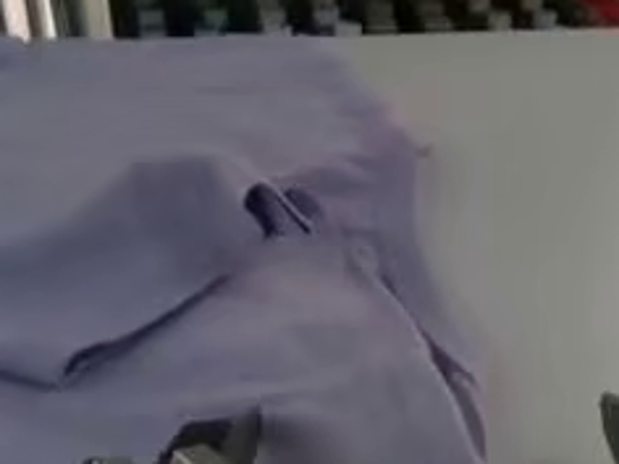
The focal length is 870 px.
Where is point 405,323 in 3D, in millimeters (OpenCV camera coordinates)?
(30, 28, 263)

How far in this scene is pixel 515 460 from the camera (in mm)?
223

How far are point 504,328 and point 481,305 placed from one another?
0.014 metres

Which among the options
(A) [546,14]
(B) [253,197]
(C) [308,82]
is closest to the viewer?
(B) [253,197]

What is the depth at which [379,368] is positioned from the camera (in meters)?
0.245

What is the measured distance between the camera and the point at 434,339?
26.1 centimetres

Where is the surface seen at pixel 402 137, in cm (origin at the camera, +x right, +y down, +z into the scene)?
(4.1, -4.0, 37.2)

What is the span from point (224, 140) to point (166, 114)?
0.036 meters

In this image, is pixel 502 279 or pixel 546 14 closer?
pixel 502 279

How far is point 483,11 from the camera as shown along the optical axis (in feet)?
3.652

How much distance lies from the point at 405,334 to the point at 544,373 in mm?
43

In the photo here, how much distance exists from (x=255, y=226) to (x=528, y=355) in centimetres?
11.0

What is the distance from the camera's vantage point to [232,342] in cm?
26.5

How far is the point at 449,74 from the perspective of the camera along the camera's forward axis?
431mm

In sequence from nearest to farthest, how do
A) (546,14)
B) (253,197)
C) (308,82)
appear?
1. (253,197)
2. (308,82)
3. (546,14)

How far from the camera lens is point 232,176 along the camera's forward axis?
329mm

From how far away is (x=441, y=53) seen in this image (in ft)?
1.488

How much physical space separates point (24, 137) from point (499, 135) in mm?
201

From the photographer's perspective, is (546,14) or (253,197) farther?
(546,14)

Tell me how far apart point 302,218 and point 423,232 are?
0.044 meters

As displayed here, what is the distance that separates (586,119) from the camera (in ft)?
1.282

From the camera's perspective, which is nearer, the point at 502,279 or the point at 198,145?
the point at 502,279

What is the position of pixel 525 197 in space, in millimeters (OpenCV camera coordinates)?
(85, -13, 334)
